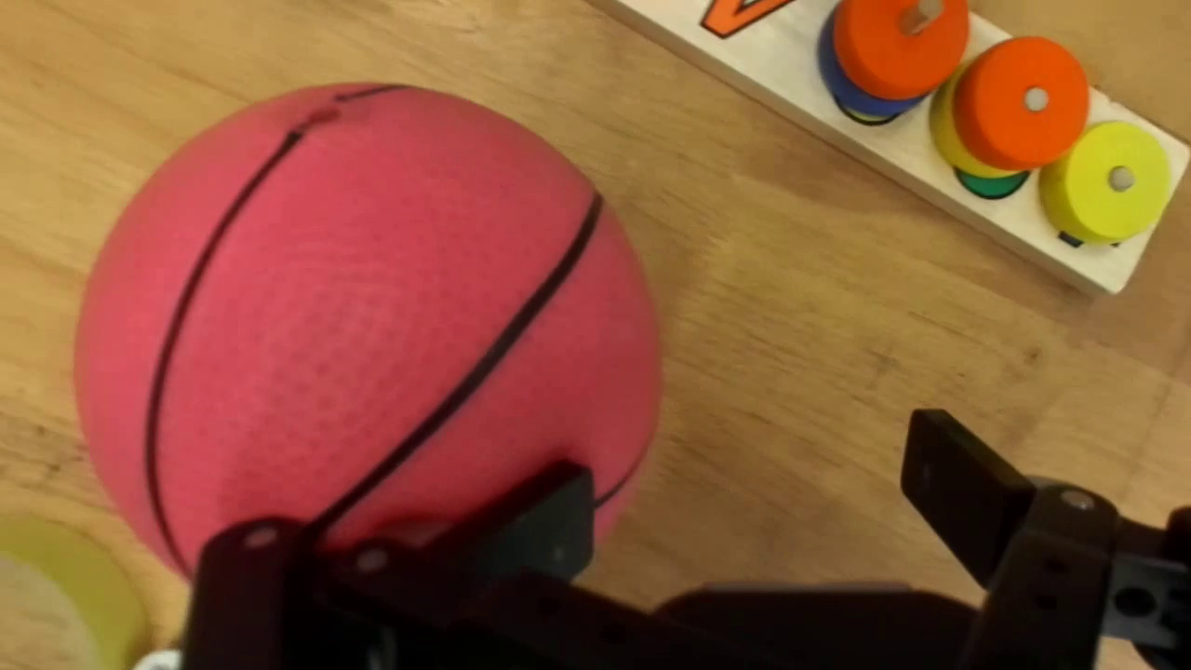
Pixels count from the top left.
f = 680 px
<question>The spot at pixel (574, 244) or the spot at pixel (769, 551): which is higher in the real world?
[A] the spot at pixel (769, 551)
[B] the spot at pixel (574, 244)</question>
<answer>B</answer>
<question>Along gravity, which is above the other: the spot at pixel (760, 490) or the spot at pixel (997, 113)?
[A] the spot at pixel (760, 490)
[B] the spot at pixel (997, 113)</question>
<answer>B</answer>
